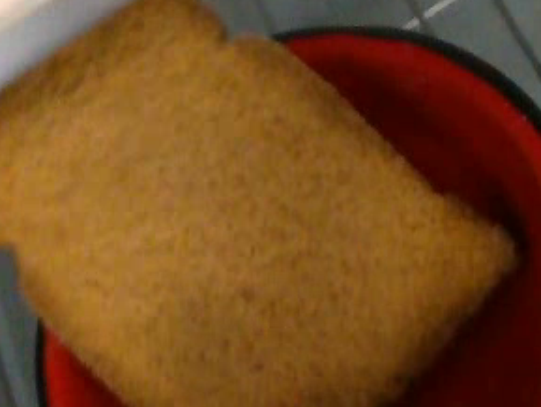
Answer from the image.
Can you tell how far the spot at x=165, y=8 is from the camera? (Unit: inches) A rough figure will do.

12 inches.

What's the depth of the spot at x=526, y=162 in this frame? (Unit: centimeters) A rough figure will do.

27 centimeters.

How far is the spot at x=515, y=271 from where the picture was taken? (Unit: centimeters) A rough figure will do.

30 centimeters.

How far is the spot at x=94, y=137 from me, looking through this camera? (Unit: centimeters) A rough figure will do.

30 centimeters.

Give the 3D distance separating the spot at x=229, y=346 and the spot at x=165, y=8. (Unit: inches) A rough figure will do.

4 inches.

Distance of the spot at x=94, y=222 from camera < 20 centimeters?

No.

